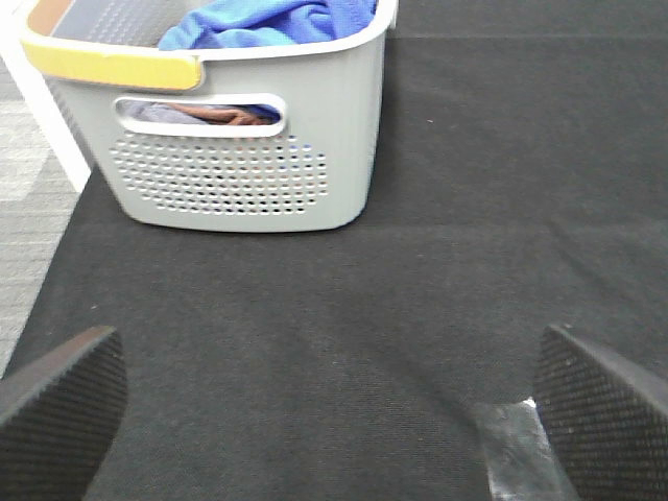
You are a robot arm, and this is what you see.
What's the distance to the towel at (x=273, y=20) from the camera position (centimetres)? Roughly is fine. Spell it out.
fifty-eight centimetres

Using depth, how far is the towel at (x=273, y=20) from the point at (x=303, y=429) (centimetres)? Roughly is fine. Spell it out.
forty-four centimetres

Compute the depth of the point at (x=167, y=478) in camera coordinates. Measure in centimetres. Roughly is fine. Spell it out.
thirty-four centimetres

What's the range from the camera to the point at (x=143, y=191) (centimetres)? Roughly is fine. Spell it out.
forty-four centimetres

Find the depth of the point at (x=449, y=82). Measure in centimetres. Roughly is fine. Spell it out.
sixty-two centimetres

Identify the one closer to the camera: the point at (x=394, y=447) or the point at (x=391, y=291).
the point at (x=394, y=447)

How far into the scene is the point at (x=303, y=429), counting from the camera (centimetres)? Roughly is fine. Spell it out.
thirty-six centimetres

Camera distance of the point at (x=395, y=235) (centimetres)? Roughly is fine. Spell it out.
forty-seven centimetres

